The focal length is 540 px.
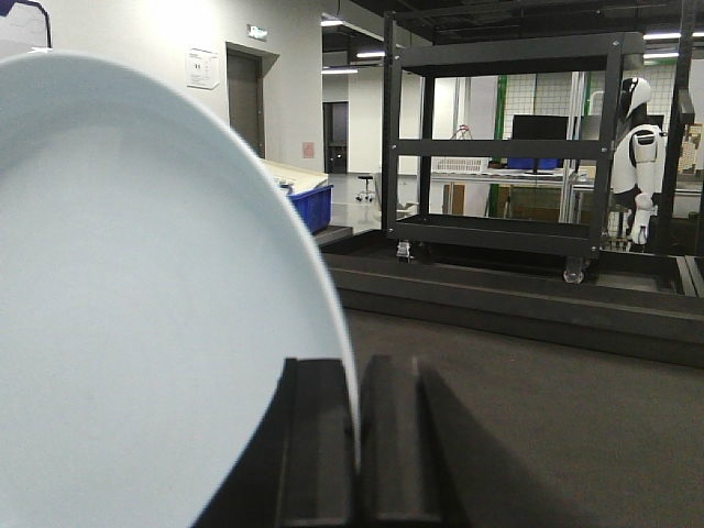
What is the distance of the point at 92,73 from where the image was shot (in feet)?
0.49

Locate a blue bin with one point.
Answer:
[310, 202]

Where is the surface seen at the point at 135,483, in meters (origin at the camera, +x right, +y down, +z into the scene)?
(-0.066, 0.073, 0.168)

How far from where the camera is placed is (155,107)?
0.489 feet

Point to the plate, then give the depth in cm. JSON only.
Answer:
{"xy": [144, 309], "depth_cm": 17.0}

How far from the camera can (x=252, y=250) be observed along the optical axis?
0.502 feet

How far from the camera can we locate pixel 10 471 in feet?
0.56

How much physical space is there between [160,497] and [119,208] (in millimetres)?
88

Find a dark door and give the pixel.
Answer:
(244, 99)

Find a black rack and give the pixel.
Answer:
[506, 144]

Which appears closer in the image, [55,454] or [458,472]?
[458,472]

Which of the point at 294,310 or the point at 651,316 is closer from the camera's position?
the point at 294,310

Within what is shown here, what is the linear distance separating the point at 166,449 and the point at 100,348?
38 mm

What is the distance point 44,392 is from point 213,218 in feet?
0.26

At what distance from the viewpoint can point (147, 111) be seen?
0.499 ft

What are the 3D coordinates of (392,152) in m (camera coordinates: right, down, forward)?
(0.139, -0.317, 1.841)

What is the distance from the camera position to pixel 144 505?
161 millimetres

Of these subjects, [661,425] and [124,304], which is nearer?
[124,304]

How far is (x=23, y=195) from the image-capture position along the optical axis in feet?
0.57

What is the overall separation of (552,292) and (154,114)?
0.99m

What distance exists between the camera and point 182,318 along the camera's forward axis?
16.8 centimetres
